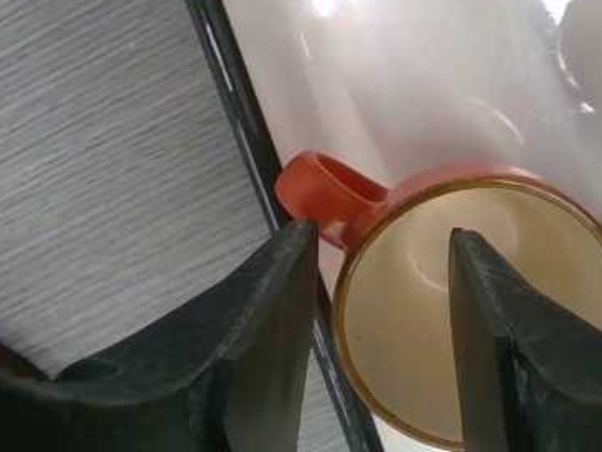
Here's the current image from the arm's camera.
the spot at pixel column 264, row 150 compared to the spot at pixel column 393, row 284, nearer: The spot at pixel column 393, row 284.
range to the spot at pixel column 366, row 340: 0.156 m.
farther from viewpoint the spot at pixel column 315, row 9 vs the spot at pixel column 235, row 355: The spot at pixel column 315, row 9.
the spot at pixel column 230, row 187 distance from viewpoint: 0.211 m.
